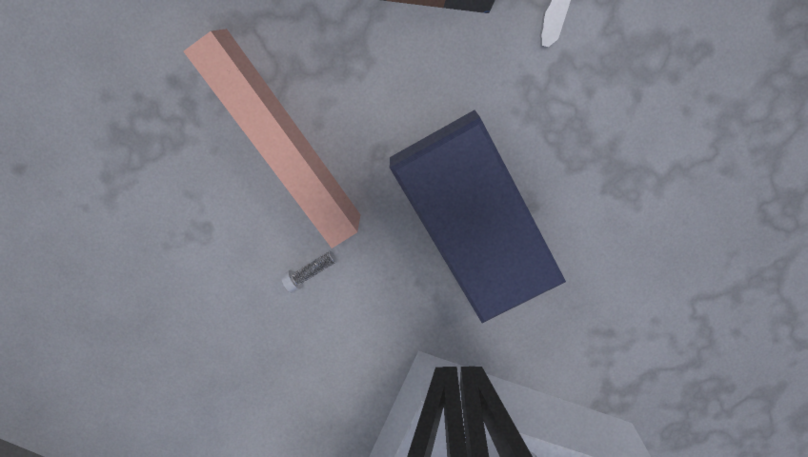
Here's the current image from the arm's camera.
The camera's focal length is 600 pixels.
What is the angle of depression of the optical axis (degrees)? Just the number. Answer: 69
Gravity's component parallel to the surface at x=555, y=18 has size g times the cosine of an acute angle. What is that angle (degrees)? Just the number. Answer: 90
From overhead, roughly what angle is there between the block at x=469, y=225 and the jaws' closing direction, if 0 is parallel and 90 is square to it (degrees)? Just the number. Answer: 61
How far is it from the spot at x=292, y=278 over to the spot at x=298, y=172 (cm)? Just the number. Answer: 4.3
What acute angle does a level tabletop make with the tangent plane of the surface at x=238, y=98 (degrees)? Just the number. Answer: 0
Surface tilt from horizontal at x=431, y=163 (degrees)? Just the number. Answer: 0
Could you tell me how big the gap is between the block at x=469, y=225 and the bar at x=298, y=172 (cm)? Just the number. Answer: 1.9
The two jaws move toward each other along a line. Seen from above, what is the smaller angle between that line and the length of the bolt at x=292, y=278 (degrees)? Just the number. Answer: 32
